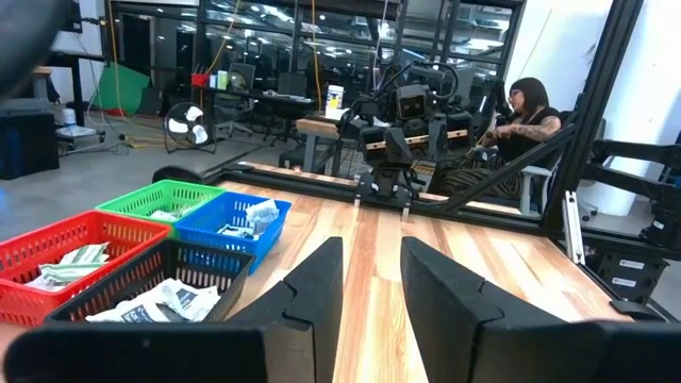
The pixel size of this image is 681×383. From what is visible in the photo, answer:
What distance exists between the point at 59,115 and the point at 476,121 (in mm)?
4281

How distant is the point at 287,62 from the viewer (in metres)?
4.341

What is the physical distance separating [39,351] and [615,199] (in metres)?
4.417

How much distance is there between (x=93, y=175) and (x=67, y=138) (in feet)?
2.305

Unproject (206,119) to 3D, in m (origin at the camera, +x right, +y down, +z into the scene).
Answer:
(-1.600, -0.886, 4.050)

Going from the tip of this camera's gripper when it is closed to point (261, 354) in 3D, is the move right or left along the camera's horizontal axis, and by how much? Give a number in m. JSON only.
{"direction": "left", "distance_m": 0.019}

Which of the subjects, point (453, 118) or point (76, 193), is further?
point (76, 193)

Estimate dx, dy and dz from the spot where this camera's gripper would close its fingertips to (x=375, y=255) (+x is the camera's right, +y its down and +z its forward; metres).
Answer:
(0.040, 0.077, 0.432)

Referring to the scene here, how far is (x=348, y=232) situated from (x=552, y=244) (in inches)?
16.80

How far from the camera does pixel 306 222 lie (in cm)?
62.9

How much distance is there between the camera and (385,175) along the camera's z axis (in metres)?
0.744

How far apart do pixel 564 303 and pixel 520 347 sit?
0.540 meters

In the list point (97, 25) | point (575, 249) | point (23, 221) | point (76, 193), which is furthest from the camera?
point (97, 25)

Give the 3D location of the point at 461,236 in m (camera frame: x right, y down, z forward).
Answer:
(0.231, 0.082, 0.670)

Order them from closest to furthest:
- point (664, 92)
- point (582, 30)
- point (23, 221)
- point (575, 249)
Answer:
point (575, 249)
point (23, 221)
point (664, 92)
point (582, 30)

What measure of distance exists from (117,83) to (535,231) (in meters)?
5.182

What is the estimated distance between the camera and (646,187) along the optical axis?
2.430 feet

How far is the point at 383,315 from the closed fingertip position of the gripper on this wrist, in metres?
0.320

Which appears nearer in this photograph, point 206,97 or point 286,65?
point 206,97

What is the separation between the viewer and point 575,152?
2.192ft

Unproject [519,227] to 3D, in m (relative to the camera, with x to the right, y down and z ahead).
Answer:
(0.378, 0.069, 0.733)

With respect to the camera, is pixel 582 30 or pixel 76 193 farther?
pixel 582 30

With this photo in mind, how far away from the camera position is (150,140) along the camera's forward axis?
13.480ft

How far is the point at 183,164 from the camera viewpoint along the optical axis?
3541 millimetres

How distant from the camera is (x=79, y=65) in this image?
140.28 inches

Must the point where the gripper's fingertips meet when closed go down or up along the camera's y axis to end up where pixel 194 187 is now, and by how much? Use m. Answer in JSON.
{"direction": "up", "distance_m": 0.031}

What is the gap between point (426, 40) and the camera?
4316 millimetres
